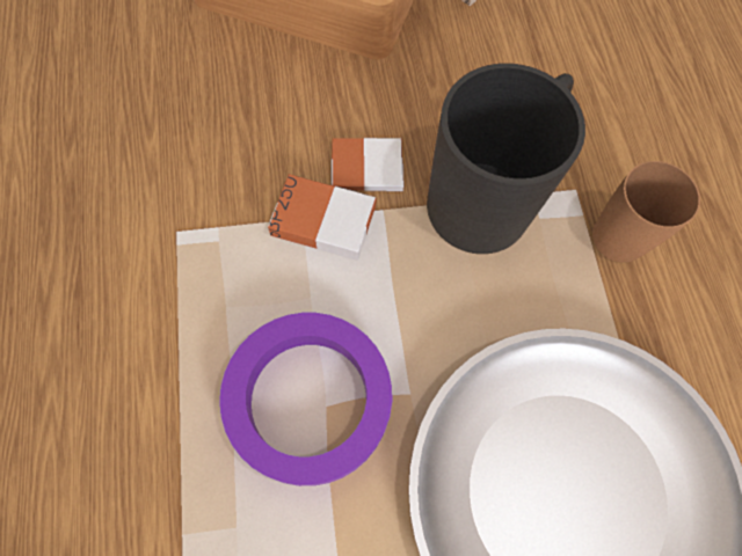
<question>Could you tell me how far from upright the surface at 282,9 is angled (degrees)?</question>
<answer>0</answer>
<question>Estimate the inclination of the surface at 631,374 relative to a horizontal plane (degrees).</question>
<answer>30</answer>
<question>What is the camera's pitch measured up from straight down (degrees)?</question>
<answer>21</answer>
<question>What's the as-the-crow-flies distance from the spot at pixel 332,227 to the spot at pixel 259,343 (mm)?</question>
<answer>98</answer>
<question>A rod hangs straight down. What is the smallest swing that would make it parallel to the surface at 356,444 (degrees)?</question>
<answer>90</answer>
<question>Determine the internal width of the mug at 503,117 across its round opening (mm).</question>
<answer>78</answer>
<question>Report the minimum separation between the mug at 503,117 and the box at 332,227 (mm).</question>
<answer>38</answer>
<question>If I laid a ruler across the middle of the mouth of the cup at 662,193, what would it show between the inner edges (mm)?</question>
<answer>47</answer>
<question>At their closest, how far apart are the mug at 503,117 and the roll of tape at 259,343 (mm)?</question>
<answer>97</answer>
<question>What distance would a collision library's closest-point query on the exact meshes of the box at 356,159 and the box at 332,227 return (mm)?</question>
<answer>5</answer>
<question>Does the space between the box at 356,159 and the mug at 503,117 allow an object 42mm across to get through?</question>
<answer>No.</answer>
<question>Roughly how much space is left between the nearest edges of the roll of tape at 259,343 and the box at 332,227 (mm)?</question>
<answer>52</answer>
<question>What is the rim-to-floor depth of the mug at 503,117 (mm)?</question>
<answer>104</answer>
